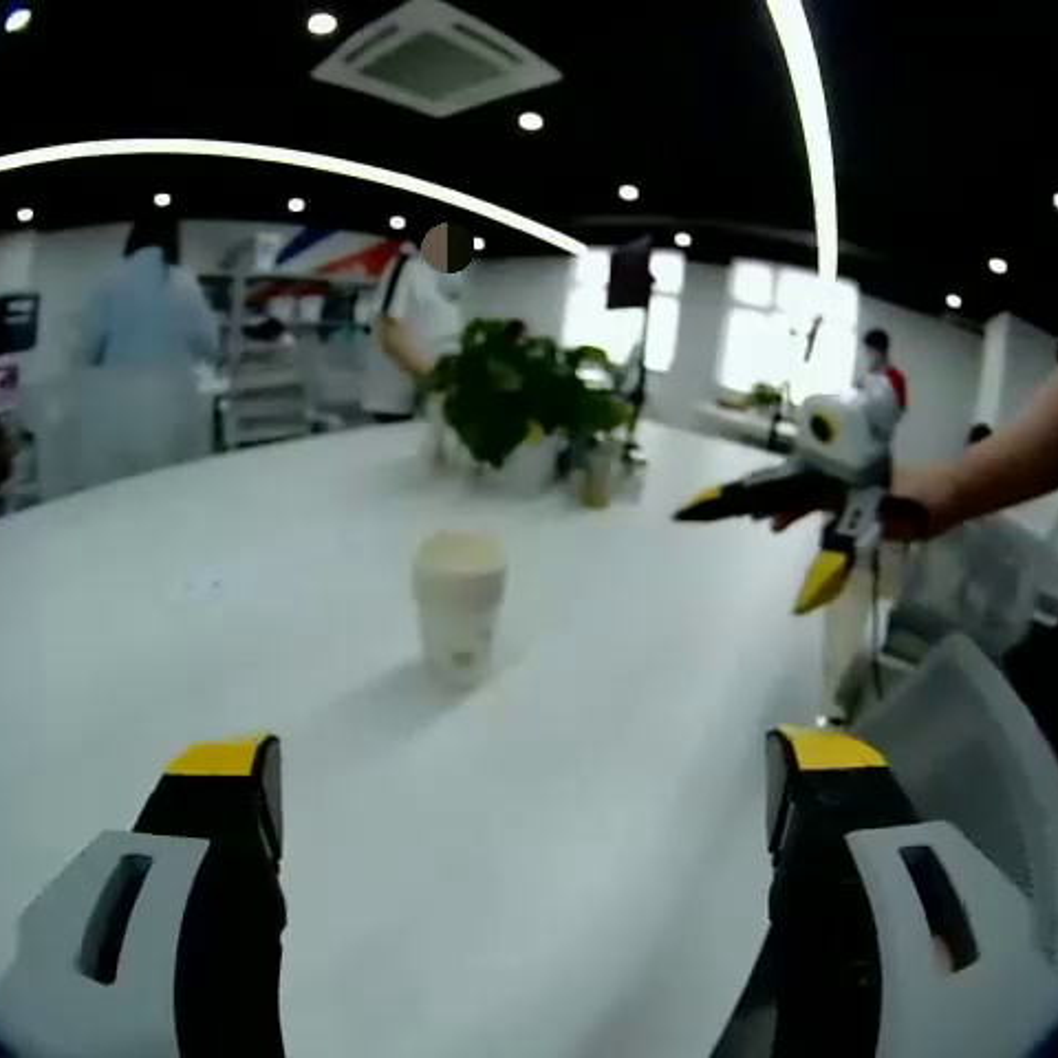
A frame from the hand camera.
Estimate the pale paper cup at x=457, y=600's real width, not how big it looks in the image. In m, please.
0.060 metres
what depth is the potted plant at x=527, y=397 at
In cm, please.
72.5 centimetres
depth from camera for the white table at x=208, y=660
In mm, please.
343 millimetres
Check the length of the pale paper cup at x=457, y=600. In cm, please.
12.5 centimetres
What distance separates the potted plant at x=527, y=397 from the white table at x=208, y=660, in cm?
58.6 centimetres
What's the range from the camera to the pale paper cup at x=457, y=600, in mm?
327 millimetres
